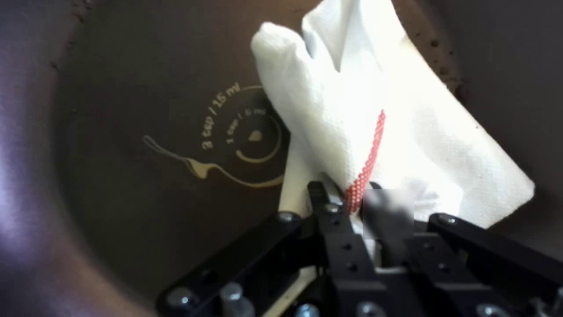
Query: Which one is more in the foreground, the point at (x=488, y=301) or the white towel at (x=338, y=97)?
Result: Should be the point at (x=488, y=301).
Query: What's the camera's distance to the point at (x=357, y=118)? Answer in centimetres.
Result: Depth: 14.7 cm.
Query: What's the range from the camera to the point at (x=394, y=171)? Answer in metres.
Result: 0.163 m or so.
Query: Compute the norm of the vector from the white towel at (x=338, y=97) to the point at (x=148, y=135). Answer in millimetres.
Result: About 109 mm, straight-line.
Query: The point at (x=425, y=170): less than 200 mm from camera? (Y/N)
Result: Y.
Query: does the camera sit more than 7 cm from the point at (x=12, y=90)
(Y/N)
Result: Y.
